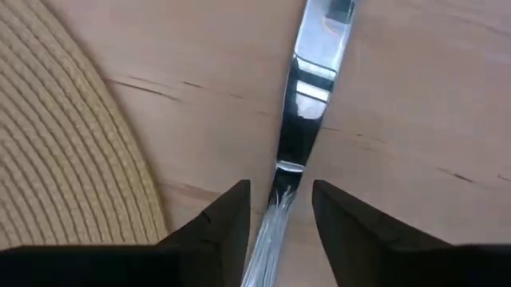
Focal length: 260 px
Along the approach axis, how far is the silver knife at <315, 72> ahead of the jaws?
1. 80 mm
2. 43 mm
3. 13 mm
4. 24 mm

3

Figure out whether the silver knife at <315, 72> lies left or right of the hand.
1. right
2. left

1

